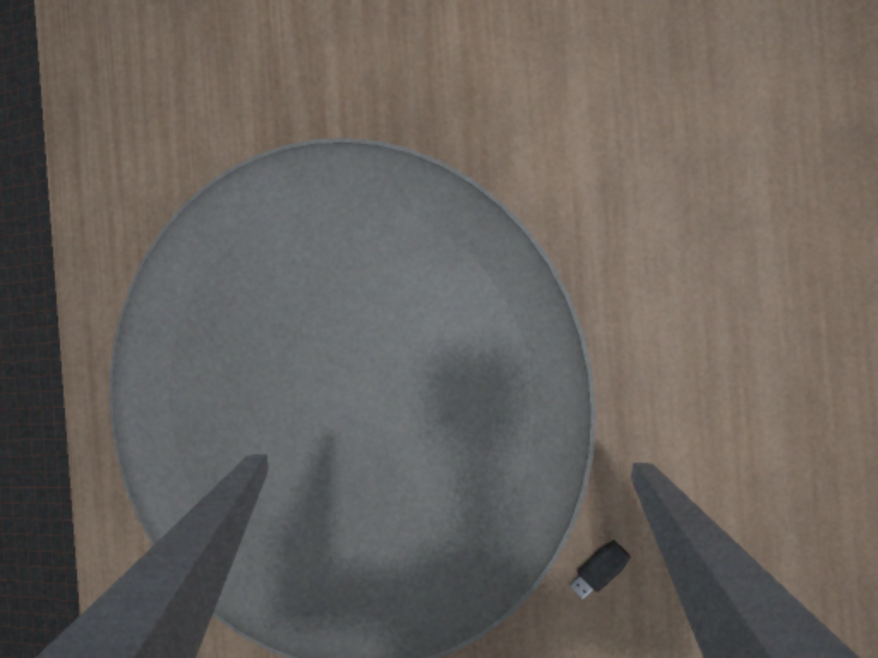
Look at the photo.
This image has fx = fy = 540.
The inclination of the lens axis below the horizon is 74°.
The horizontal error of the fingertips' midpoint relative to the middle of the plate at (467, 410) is 8 centimetres.
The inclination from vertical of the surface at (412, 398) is 90°.
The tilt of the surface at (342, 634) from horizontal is 23°.
